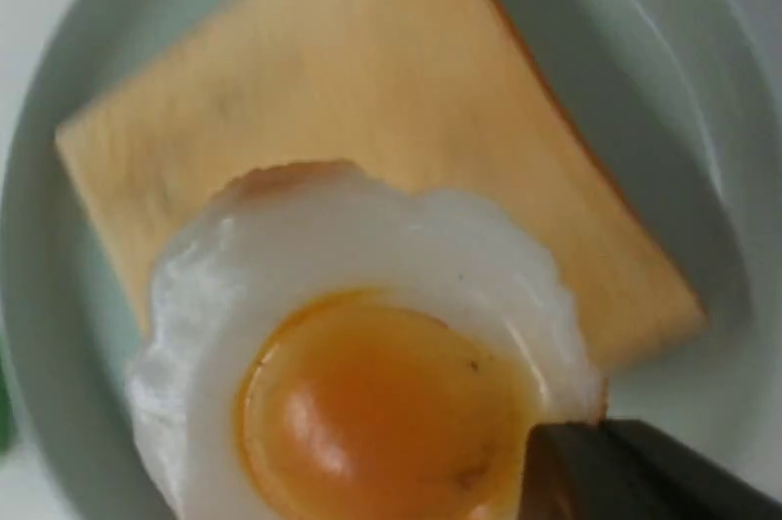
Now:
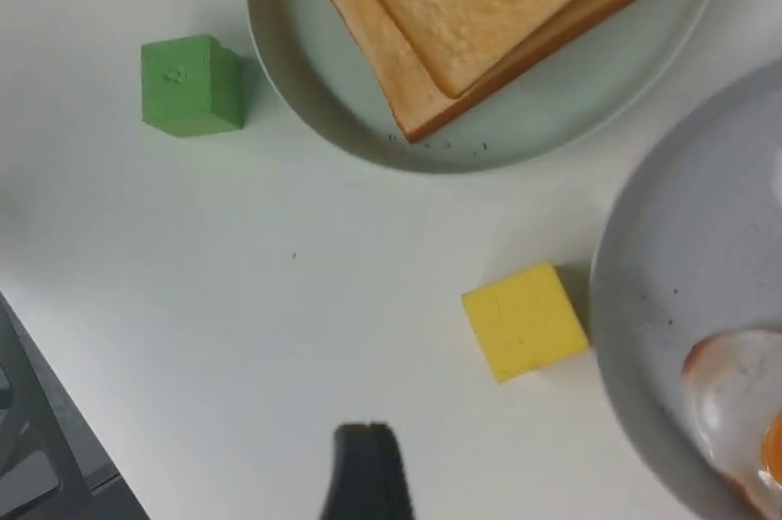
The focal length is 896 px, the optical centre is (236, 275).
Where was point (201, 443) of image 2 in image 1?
out of view
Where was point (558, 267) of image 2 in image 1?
out of view
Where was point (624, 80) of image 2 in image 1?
hidden
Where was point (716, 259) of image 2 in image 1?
out of view
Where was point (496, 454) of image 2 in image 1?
out of view
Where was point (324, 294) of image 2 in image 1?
out of view
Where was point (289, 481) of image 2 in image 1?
out of view
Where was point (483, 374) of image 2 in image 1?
out of view
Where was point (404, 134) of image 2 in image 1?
out of view
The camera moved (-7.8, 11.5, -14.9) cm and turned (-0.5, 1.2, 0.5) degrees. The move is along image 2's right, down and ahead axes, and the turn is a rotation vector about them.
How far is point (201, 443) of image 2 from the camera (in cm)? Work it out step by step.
Same point in image 1: out of view, so can't triangulate
Depth by eye ≈ 41.5 cm
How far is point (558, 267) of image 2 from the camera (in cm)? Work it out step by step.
Same point in image 1: out of view, so can't triangulate
Depth by eye ≈ 35.7 cm
